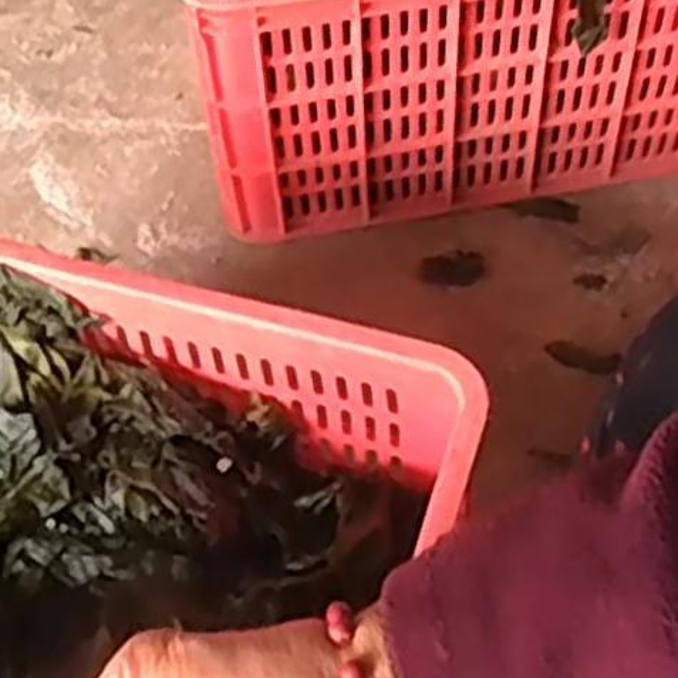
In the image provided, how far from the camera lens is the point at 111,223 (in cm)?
117.9

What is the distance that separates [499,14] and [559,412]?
36.0 centimetres

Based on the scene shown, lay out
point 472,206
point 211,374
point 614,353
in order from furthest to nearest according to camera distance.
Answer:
point 472,206 → point 614,353 → point 211,374

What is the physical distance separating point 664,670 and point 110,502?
17.68 inches

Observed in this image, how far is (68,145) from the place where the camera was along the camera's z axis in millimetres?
1257

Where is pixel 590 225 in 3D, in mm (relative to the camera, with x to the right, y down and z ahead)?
(260, -117, 1146)

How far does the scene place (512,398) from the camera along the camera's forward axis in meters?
1.029

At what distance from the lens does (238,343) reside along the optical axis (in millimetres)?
715

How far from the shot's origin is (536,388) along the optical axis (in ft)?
3.374

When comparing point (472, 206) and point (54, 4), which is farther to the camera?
point (54, 4)

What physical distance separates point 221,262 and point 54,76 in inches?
15.16

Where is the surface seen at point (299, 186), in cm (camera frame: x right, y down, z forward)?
(-3.9, -14.9, 109.8)

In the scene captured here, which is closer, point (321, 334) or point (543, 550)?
point (543, 550)

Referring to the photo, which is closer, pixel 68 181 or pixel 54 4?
pixel 68 181

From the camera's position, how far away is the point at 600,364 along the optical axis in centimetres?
105.1

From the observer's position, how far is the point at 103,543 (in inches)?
27.88

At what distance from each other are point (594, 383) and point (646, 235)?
0.204 m

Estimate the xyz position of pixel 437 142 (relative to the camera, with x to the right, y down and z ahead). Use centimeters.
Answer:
(9.6, -19.3, 109.1)

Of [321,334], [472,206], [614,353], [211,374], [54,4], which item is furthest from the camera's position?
[54,4]

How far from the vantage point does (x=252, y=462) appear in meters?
0.741

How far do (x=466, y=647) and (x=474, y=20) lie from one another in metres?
0.741

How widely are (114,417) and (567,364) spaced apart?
0.490 meters

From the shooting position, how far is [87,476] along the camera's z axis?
2.359 ft
